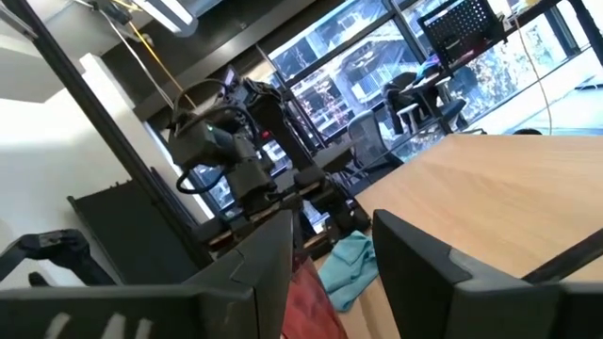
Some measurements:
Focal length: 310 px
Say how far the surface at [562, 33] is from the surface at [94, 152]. distance from the surface at [562, 33] to the surface at [94, 152] is roughly 5.61 m
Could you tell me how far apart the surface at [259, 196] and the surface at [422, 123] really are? The surface at [422, 123] lies at a distance from the surface at [259, 196] of about 3.47 m.
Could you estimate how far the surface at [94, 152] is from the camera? The scene depth at the surface at [94, 152] is 3.58 m.
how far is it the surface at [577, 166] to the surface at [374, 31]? The surface at [374, 31] lies at a distance from the surface at [577, 166] of about 3.96 m.
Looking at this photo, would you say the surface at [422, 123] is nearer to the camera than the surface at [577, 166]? no
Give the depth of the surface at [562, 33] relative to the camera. The distance between the lens and the surface at [562, 33] is 3.48 m.
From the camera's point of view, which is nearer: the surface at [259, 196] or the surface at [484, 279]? Between the surface at [259, 196] and the surface at [484, 279], the one more in the foreground is the surface at [484, 279].
